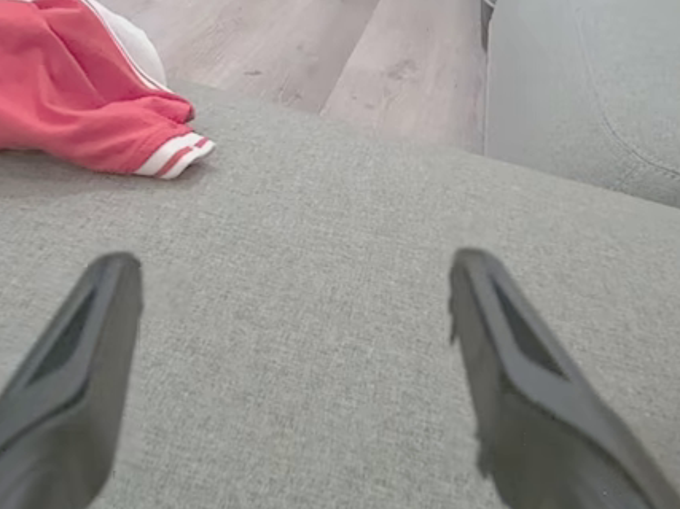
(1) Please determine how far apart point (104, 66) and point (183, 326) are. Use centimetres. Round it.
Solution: 15
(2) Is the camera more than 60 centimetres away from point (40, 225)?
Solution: no
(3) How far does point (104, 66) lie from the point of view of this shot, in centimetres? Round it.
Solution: 35
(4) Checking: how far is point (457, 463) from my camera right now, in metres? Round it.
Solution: 0.24
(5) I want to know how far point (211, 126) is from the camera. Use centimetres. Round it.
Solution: 41
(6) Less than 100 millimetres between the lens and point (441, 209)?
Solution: no
